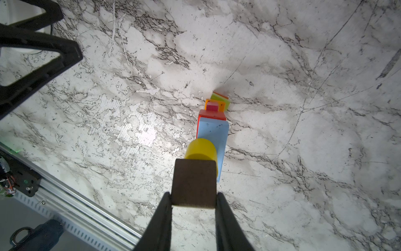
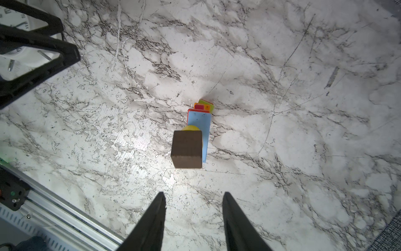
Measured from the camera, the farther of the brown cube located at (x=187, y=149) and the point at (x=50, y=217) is the point at (x=50, y=217).
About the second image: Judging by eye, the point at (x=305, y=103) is 29 centimetres from the camera.
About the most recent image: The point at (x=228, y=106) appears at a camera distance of 30 centimetres.
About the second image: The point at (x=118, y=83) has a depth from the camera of 31 centimetres.
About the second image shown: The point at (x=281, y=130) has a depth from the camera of 30 centimetres.
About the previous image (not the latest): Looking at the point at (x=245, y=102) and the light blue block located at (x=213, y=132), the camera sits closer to the light blue block located at (x=213, y=132).
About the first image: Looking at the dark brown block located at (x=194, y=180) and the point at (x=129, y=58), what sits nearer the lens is the dark brown block located at (x=194, y=180).
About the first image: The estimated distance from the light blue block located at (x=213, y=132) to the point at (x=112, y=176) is 31 centimetres.
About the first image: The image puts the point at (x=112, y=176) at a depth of 33 centimetres.
